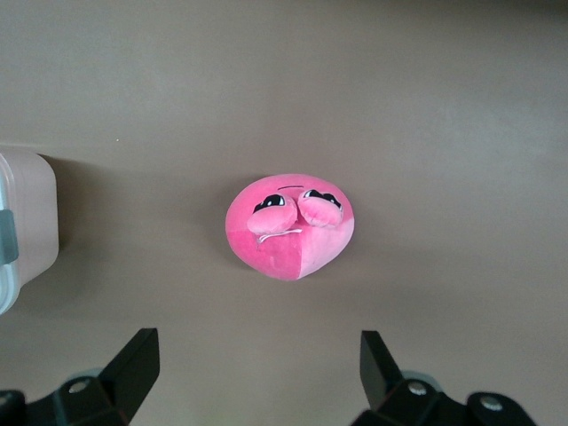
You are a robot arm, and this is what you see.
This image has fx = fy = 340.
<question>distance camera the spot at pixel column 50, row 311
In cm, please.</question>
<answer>58.5 cm from the camera.</answer>
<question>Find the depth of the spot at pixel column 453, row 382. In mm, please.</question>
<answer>It's roughly 648 mm from the lens.</answer>
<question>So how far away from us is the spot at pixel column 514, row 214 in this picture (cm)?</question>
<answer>I'd say 59.4 cm.</answer>
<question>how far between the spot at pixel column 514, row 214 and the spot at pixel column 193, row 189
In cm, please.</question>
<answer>roughly 55.2 cm</answer>
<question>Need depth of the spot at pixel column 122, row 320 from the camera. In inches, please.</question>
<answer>23.4 in or so.</answer>
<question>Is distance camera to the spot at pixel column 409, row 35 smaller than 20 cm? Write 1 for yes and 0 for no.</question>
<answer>0</answer>
